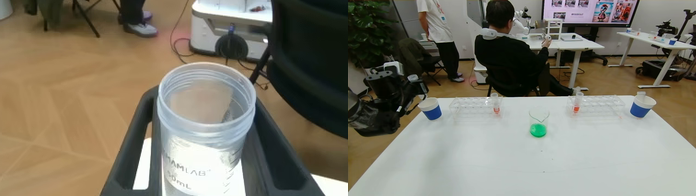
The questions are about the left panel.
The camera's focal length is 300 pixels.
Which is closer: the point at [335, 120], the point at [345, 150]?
Going with the point at [335, 120].
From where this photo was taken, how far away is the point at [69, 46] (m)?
2.05 meters or so.
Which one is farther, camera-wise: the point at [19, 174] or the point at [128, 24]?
The point at [128, 24] is farther.
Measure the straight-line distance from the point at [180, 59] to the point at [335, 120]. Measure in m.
About 1.20 meters, straight-line.
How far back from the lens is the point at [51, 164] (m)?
Close to 1.25 meters.
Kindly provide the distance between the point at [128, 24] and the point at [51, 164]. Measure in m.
1.22 meters
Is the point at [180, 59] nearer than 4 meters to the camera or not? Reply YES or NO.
YES
